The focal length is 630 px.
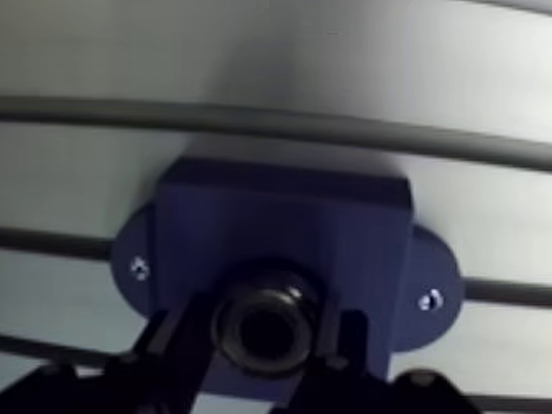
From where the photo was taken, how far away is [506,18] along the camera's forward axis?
0.17 meters

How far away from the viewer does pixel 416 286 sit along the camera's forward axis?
199mm

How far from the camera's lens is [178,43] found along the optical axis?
189 mm

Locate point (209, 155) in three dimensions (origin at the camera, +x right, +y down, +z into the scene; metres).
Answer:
(-0.021, -0.017, 0.202)

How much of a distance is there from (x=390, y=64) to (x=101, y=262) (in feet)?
0.40

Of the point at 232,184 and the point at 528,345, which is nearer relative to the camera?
the point at 232,184

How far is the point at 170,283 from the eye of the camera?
7.57 inches

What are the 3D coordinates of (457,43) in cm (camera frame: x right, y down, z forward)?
(5.2, -4.9, 17.7)

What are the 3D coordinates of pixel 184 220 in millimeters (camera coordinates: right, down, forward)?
(-27, 4, 184)

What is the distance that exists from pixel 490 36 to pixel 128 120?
119mm

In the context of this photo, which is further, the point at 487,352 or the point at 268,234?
the point at 487,352

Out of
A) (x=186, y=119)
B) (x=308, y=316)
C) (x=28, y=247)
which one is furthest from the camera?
(x=28, y=247)

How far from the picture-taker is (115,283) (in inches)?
8.43

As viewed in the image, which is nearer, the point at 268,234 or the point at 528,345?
the point at 268,234

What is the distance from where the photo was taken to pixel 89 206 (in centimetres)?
21.6

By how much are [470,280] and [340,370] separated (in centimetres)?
10.3

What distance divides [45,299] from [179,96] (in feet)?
0.33

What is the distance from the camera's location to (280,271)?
17.9cm

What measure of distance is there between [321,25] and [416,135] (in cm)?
4.6

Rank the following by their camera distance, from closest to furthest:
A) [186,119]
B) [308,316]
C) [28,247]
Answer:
[308,316] → [186,119] → [28,247]

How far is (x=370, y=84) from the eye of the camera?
0.19 meters

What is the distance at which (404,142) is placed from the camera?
0.20 metres

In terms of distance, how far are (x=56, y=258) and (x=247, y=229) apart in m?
0.09
